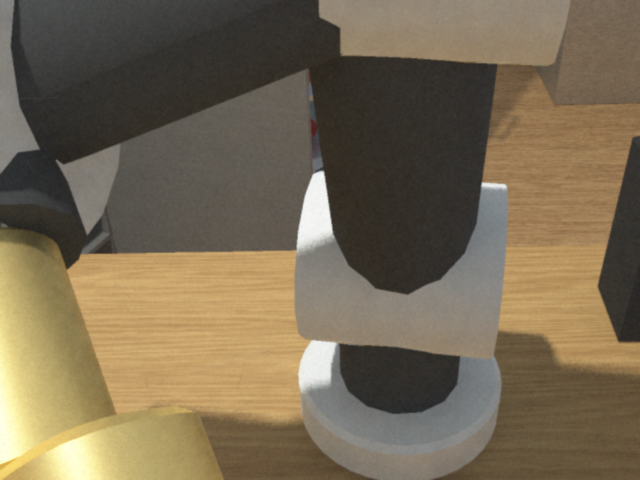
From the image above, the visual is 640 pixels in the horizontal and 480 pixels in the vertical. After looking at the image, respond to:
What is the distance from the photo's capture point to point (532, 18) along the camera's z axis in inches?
9.30

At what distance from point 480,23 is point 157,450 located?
159mm

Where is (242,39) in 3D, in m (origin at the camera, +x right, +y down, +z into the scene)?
(-0.025, -0.065, 0.249)

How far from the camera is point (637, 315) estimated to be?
56.4 centimetres

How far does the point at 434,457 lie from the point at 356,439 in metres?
0.049

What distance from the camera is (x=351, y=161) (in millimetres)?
337

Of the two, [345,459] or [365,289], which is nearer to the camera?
[365,289]

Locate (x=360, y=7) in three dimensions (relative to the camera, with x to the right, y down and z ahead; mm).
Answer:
(13, -74, 244)

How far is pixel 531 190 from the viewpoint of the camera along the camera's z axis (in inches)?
79.15

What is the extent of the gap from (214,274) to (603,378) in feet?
1.057

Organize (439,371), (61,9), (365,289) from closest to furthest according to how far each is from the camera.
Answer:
(61,9), (365,289), (439,371)

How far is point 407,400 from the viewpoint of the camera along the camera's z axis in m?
0.481

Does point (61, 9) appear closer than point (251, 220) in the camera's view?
Yes

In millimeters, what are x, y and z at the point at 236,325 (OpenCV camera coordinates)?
(-66, 68, 611)

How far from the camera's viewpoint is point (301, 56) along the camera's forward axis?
0.863 feet

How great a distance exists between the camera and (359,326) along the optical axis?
1.428ft

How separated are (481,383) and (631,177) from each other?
187 mm

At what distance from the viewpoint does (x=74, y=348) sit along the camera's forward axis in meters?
0.238

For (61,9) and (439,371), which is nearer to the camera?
(61,9)

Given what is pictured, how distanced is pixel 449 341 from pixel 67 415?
0.835 ft

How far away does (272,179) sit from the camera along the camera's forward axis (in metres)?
1.257

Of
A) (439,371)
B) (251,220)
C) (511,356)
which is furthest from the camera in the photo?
(251,220)

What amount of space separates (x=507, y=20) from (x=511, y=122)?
2.155 metres
